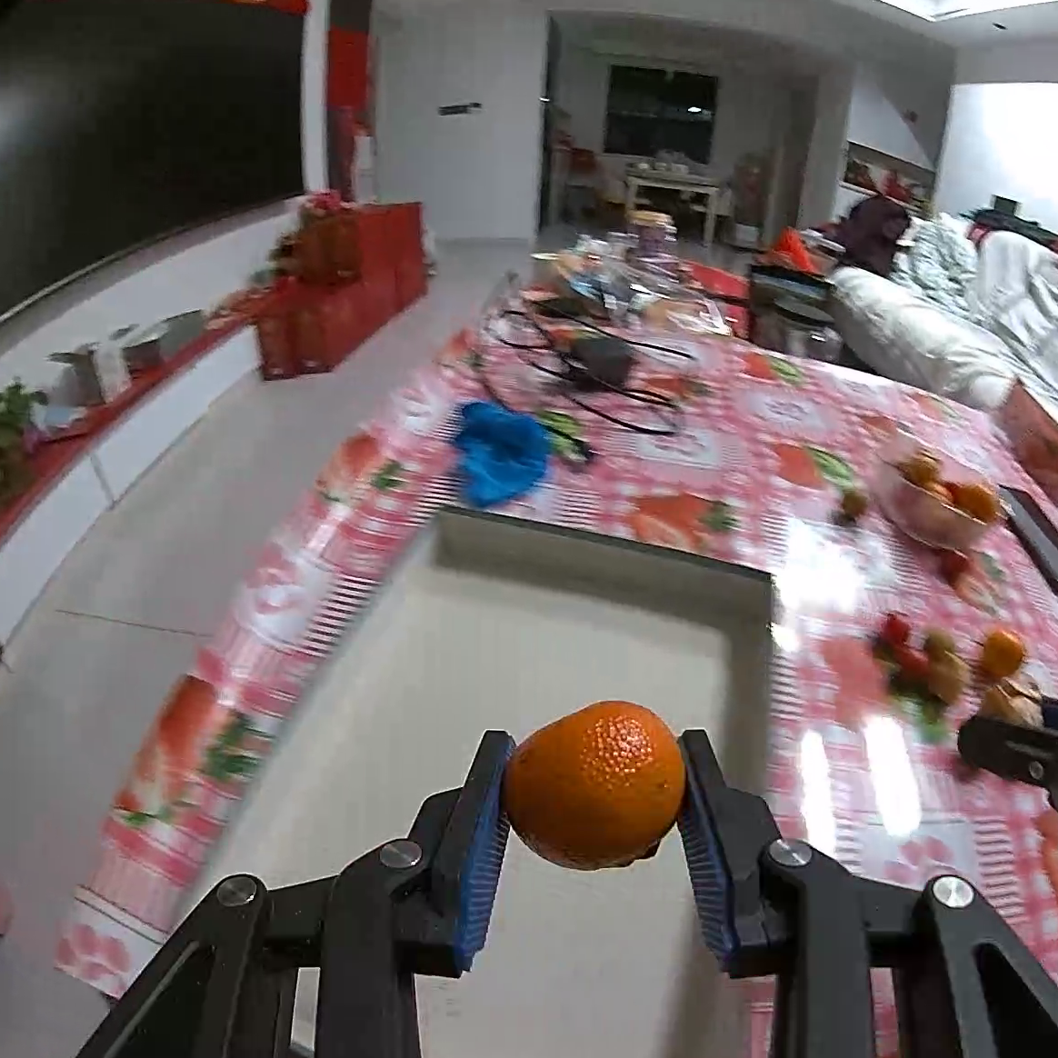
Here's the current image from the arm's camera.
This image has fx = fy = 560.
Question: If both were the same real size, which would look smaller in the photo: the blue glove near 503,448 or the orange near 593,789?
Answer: the blue glove

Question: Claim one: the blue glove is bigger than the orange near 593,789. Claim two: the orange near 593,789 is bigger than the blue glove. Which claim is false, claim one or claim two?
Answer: claim two

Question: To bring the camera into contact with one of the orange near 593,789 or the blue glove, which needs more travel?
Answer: the blue glove

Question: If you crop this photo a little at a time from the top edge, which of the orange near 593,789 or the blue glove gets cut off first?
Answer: the blue glove

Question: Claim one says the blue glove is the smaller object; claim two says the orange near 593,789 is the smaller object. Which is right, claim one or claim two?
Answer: claim two

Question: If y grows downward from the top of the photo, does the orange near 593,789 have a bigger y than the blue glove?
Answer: yes

